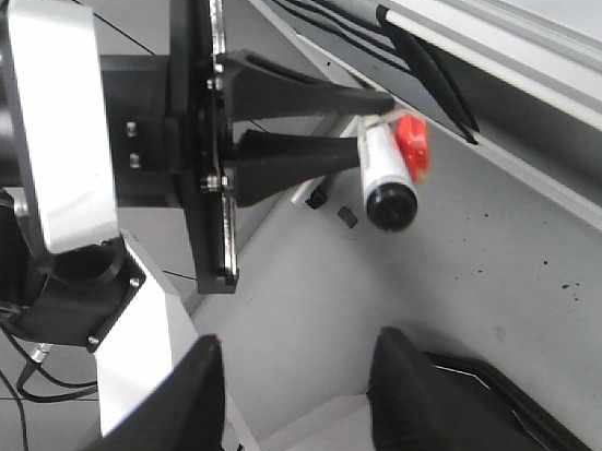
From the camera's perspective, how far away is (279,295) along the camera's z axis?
1374 millimetres

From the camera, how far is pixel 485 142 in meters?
0.690

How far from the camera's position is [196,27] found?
22.3 cm

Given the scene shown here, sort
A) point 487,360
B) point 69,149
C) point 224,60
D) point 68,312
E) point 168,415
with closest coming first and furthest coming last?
1. point 168,415
2. point 69,149
3. point 224,60
4. point 68,312
5. point 487,360

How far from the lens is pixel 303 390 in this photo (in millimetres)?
1265

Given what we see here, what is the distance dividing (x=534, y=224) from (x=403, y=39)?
0.697 meters

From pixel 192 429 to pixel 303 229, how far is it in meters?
1.300

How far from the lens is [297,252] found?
4.517ft

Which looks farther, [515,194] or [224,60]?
[515,194]

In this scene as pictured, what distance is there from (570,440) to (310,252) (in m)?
0.682

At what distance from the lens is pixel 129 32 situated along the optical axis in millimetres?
848

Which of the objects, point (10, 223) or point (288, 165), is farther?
point (10, 223)

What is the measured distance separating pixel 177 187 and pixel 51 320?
309 millimetres

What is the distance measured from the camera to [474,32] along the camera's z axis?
352 millimetres

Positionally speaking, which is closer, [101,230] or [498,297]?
[101,230]

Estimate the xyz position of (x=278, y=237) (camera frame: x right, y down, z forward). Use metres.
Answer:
(-0.061, 0.032, 1.424)

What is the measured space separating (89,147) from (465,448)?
13.7 cm

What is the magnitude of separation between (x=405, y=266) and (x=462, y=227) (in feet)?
0.496

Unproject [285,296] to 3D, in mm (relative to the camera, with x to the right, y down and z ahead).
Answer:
(-39, 181, 1364)

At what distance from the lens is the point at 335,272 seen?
51.21 inches

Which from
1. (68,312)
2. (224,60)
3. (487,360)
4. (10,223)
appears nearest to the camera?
(224,60)

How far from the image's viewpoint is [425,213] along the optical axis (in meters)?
1.210

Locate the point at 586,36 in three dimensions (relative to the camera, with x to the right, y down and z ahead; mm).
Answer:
(134, -89, 255)
